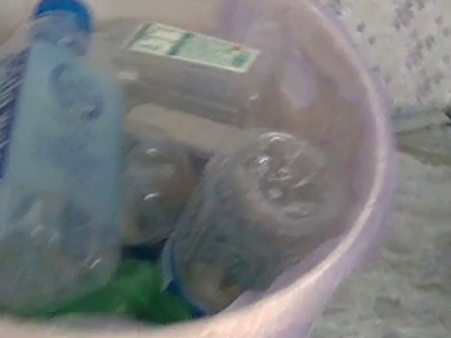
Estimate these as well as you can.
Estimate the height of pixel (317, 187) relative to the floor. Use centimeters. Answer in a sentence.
It's 28.5 cm up.

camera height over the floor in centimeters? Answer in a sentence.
The camera is at 46.4 cm.

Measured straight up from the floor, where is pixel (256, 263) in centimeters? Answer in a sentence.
It's 26.0 cm up.

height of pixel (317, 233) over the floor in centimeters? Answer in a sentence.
Its height is 28.7 cm.

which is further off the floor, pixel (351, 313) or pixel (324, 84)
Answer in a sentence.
Pixel (324, 84) is higher.

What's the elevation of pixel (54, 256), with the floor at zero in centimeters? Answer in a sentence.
Its height is 26.5 cm.

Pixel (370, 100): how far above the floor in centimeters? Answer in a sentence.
It's 29.7 cm up.

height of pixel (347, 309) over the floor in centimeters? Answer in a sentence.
Its height is 0.0 cm.

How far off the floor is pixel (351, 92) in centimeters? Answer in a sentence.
It's 28.9 cm up.

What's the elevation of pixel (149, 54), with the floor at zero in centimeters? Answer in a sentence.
It's 25.8 cm up.

